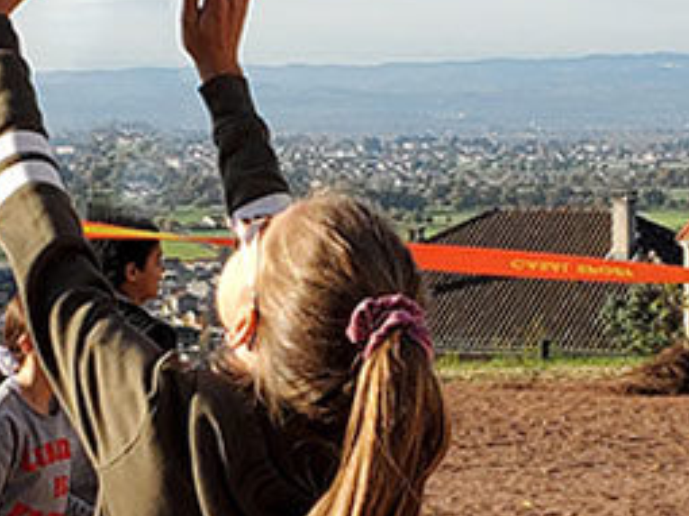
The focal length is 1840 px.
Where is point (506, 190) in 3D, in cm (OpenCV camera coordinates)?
(498, -211, 5831)

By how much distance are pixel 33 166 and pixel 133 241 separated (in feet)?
9.22

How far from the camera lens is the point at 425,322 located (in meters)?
2.44

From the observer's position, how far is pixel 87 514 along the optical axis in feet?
18.2

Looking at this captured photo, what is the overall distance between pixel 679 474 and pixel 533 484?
3.77 ft

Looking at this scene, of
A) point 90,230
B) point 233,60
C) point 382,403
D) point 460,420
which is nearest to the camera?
point 382,403

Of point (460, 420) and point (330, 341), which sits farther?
point (460, 420)

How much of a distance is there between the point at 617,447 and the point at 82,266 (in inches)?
485

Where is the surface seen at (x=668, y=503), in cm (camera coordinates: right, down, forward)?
(203, 156, 1207)

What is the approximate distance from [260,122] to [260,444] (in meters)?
1.08

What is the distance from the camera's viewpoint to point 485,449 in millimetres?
14361

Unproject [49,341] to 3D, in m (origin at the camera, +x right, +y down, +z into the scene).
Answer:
(-0.40, 0.12, 2.51)

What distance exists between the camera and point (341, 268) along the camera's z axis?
2.40 metres

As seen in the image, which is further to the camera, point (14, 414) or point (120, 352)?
point (14, 414)

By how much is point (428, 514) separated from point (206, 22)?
888cm

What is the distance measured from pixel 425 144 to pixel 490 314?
13.2 metres

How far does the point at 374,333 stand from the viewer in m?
2.33

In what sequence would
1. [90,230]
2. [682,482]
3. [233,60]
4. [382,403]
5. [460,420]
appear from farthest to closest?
[460,420]
[682,482]
[90,230]
[233,60]
[382,403]

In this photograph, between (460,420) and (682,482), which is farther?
(460,420)

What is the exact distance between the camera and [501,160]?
76868mm

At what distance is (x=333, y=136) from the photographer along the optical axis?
1872 inches

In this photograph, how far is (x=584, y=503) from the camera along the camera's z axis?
1210cm

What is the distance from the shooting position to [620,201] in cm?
3933
